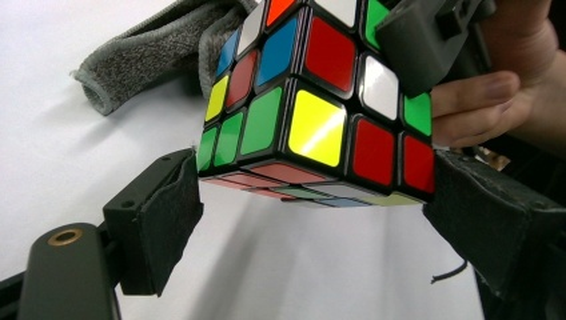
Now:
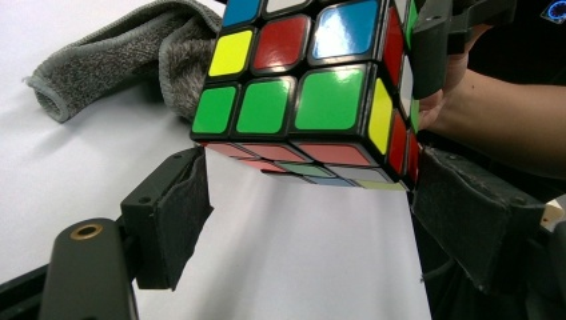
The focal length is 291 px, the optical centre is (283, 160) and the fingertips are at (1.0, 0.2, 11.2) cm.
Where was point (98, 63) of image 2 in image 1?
[139, 56]
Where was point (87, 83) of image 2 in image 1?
[129, 76]
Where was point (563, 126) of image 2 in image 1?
out of view
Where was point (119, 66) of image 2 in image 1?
[160, 58]
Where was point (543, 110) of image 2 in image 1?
out of view
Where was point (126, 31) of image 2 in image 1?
[167, 23]
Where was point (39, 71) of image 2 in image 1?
[85, 64]
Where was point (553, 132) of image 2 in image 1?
out of view
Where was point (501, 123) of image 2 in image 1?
out of view
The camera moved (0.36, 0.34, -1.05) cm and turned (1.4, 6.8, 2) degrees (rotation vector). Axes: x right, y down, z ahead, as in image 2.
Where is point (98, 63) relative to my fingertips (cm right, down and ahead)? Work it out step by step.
Same point in image 1: (139, 56)
Lens distortion: small
Corrected for the turn = (139, 56) rotated by (-1.4, -6.8, -2) degrees = (91, 63)
Disparity in x = 91 - 98 = -7 px, too small to triangulate
Estimated depth ~ 17.5 cm
Right of the camera ~ -11.3 cm
Down from the camera ~ -5.9 cm
From the fingertips = (right, down, depth) - fingertips = (-11.3, -5.9, 17.5) - (1.0, 0.2, 11.2) = (-12.3, -6.1, 6.3) cm
Would closing now pinch that exact spot? no
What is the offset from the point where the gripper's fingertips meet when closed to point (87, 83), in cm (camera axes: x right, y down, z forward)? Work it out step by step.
Same point in image 1: (129, 76)
Lens distortion: small
Corrected for the turn = (129, 76) rotated by (-1.4, -6.8, -2) degrees = (80, 84)
Disparity in x = 80 - 87 = -7 px, too small to triangulate
Estimated depth ~ 18.3 cm
Right of the camera ~ -12.5 cm
Down from the camera ~ -4.9 cm
From the fingertips = (right, down, depth) - fingertips = (-12.5, -4.9, 18.3) - (1.0, 0.2, 11.2) = (-13.5, -5.1, 7.1) cm
Would closing now pinch that exact spot? no
